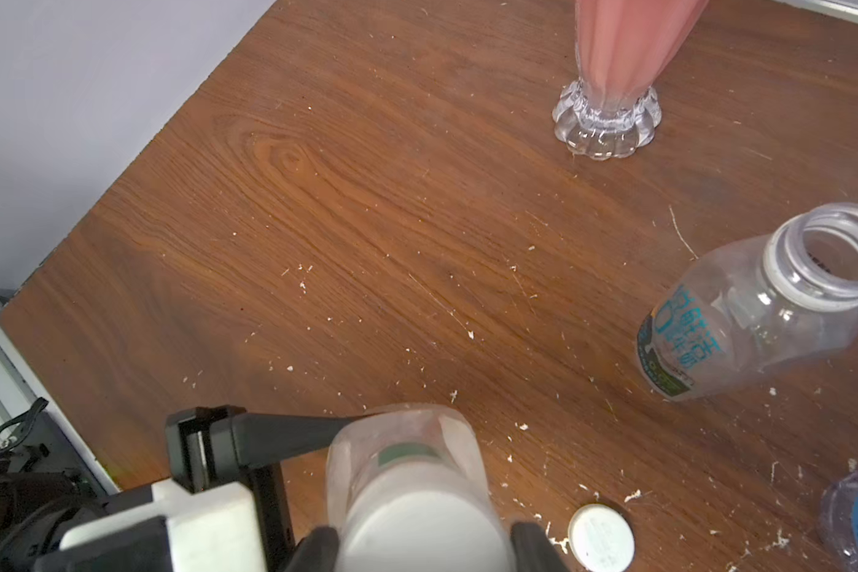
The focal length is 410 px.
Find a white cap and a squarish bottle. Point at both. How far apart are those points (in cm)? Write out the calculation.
White cap: at (597, 531), depth ≈ 28.5 cm
Squarish bottle: at (765, 306), depth ≈ 19.1 cm
Offset in the image plane ≈ 14.7 cm
Depth offset = 28.5 - 19.1 = 9.4 cm
Total distance = √(offset in the image plane² + depth offset²) = √(14.7² + 9.4²) = 17.4 cm
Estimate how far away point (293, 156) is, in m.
0.451
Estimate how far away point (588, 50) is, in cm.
30.2
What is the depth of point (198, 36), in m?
0.509
